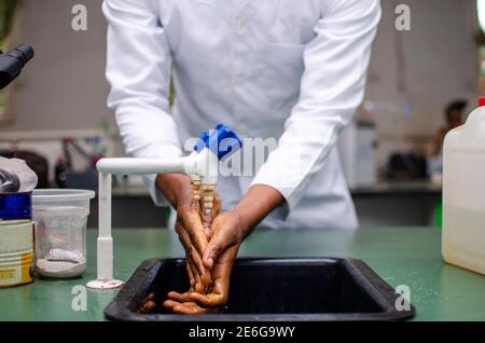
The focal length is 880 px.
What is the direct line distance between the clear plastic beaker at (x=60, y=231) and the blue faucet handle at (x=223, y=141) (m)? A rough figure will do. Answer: My estimate is 0.26 metres.
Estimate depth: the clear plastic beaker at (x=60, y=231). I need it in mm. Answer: 1228 millimetres.
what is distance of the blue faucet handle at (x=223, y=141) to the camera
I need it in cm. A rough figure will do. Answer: It's roughly 119 centimetres from the lens.
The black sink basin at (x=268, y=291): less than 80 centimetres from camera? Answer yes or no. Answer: No.
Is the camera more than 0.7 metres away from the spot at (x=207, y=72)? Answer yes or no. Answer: Yes.
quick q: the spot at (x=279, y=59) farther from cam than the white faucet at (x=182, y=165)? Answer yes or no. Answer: Yes.
